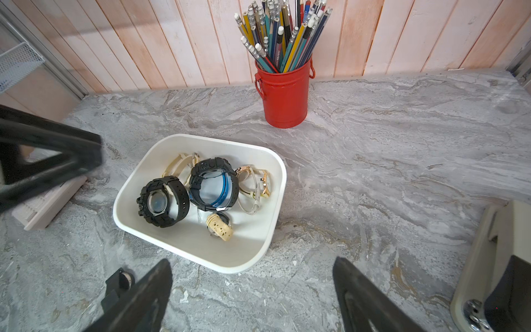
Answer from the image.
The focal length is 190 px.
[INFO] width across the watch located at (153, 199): 7.8 cm
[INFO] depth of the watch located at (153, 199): 29.7 cm
